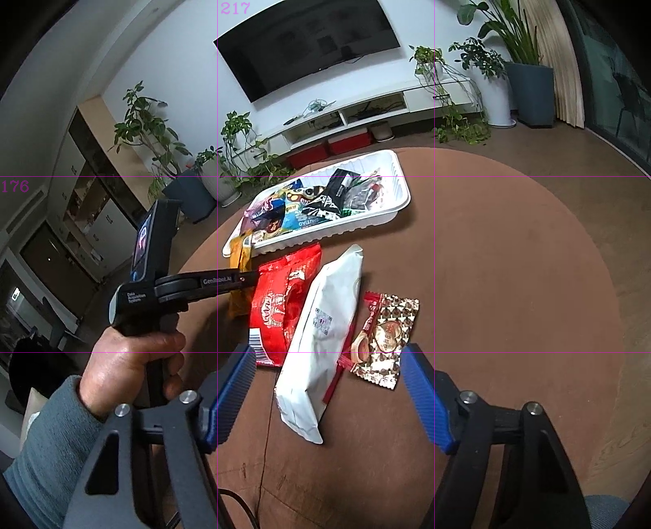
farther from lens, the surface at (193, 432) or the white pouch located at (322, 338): white pouch located at (322, 338)
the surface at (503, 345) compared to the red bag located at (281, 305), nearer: surface at (503, 345)
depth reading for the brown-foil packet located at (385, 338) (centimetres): 18
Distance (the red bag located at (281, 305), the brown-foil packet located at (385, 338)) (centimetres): 9
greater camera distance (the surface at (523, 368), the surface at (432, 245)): surface at (432, 245)
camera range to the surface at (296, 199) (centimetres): 34
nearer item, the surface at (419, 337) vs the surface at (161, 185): surface at (419, 337)
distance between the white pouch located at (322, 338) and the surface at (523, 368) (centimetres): 15
